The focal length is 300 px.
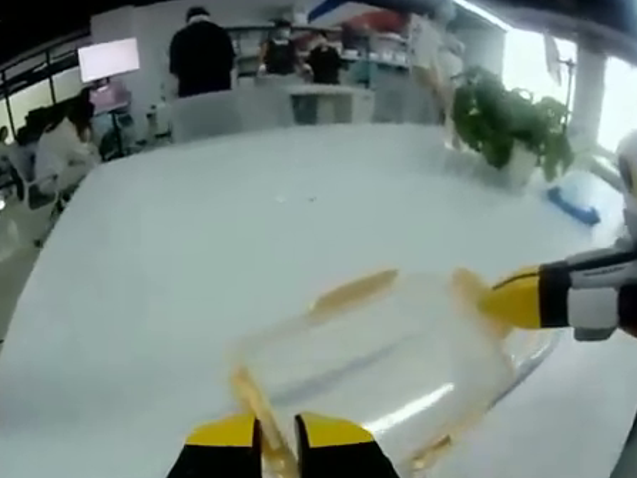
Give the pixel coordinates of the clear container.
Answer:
(382, 357)

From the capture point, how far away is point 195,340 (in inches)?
10.24

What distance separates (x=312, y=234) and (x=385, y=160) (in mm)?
422

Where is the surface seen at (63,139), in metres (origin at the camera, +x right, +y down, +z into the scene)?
(-1.520, -0.687, 1.300)

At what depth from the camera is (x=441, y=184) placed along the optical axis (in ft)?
2.075

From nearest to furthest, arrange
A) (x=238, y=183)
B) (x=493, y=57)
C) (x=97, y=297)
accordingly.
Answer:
(x=97, y=297), (x=238, y=183), (x=493, y=57)

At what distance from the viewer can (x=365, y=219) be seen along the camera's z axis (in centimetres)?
47.2

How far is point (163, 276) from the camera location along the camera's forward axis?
34.0 centimetres

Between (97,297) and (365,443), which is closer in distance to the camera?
(365,443)

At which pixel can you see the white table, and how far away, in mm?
(168,257), 373 mm

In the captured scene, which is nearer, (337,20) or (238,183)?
(238,183)

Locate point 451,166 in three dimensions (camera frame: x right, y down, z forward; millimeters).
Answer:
(369, -206, 768)

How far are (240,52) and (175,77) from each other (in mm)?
1990

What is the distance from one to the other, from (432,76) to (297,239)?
135.9 cm

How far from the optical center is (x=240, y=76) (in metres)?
3.261

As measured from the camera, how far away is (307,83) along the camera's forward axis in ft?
9.575

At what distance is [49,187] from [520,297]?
221.1 cm

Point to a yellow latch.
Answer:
(267,428)

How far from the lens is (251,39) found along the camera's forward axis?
10.131 feet

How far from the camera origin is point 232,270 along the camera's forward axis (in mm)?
355
